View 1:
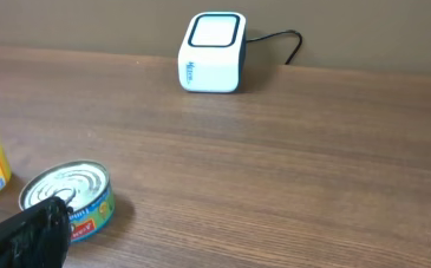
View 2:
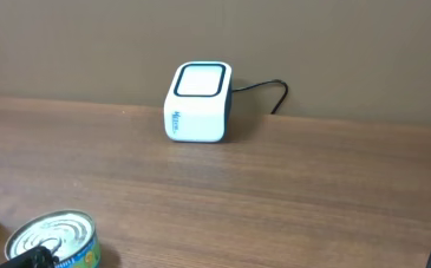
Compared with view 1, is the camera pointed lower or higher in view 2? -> higher
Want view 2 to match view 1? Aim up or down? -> down
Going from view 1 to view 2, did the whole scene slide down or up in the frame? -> down
